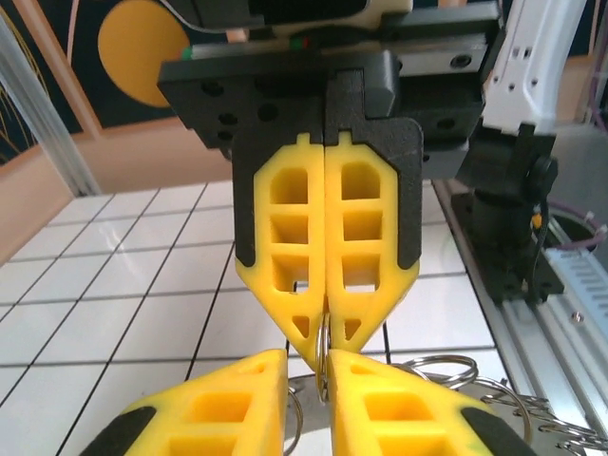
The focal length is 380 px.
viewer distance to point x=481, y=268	16 inches.
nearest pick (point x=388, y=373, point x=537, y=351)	Point x=388, y=373.
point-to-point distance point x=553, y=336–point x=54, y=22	34 inches.
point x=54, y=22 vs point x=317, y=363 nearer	Point x=317, y=363.
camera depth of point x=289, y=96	4 inches.
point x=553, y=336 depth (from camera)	14 inches.
